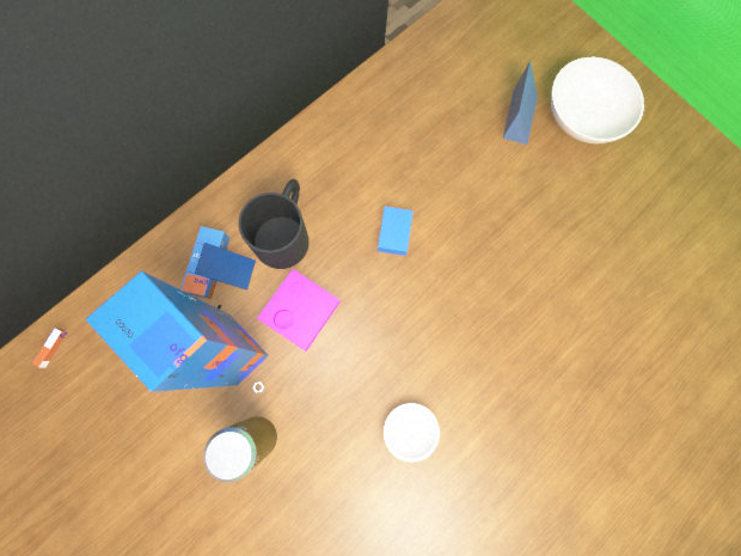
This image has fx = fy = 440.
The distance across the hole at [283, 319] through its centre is 2.7 cm.
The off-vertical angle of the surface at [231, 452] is 90°.
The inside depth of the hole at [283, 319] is 1.1 cm.
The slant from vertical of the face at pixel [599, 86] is 47°.
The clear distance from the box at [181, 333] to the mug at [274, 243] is 8.3 cm.
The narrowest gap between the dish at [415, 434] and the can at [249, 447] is 13.7 cm.
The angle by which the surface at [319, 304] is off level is 0°.
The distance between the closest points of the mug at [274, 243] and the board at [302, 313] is 0.7 cm.
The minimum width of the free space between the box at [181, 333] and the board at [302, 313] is 2.3 cm.
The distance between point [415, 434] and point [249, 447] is 22.8 cm.
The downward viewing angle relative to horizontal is 77°.
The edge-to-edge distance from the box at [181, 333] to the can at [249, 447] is 4.5 cm.
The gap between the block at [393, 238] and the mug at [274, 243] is 9.8 cm.
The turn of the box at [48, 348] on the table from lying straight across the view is 64°.
